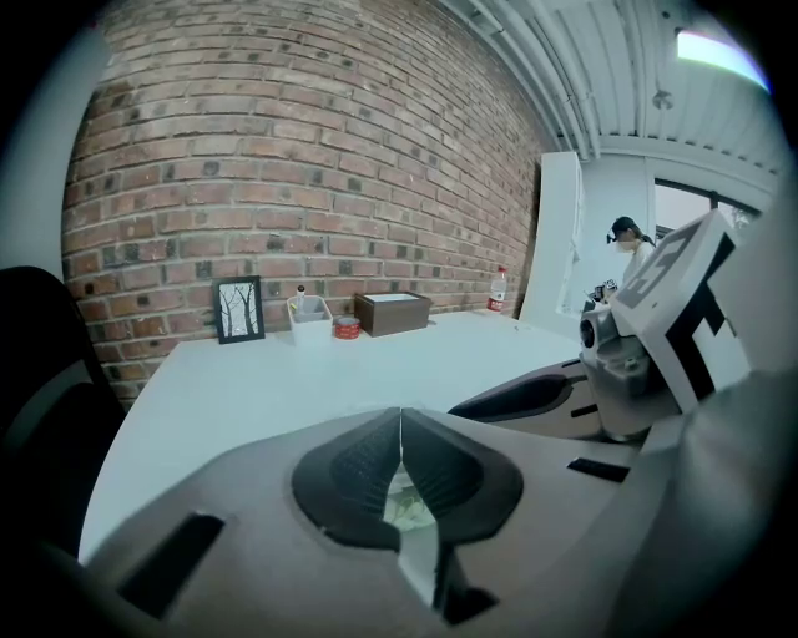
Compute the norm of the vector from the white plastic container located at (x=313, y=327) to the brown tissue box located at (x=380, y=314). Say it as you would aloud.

seventeen centimetres

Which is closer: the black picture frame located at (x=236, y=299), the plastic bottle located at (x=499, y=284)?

the black picture frame

